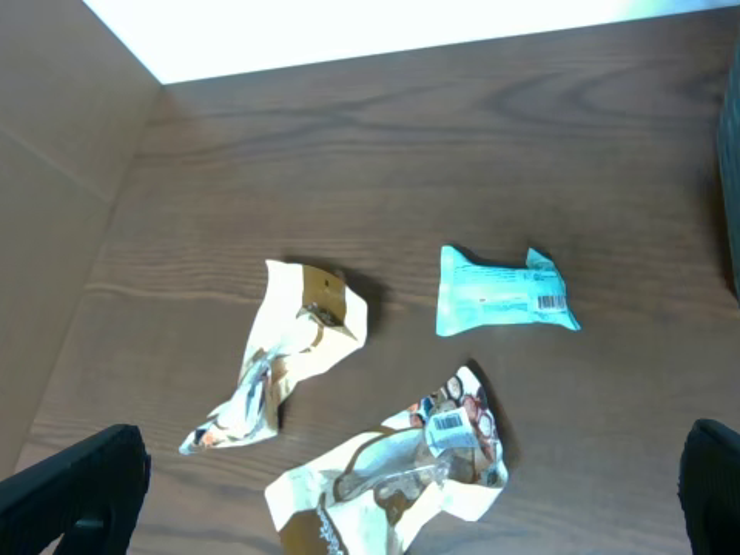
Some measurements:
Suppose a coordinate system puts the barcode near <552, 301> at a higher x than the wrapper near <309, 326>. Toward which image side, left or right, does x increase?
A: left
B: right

B: right

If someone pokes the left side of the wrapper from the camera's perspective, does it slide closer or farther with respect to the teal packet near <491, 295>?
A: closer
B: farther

A: closer

